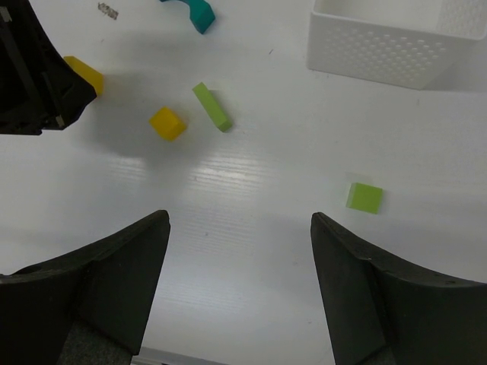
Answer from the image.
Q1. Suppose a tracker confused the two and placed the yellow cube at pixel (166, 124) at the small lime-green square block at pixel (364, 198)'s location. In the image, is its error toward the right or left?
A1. right

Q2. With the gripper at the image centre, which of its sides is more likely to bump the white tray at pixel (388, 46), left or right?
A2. right

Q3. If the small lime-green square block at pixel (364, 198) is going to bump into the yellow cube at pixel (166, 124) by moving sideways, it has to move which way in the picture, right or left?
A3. left

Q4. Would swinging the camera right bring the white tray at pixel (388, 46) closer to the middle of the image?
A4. yes

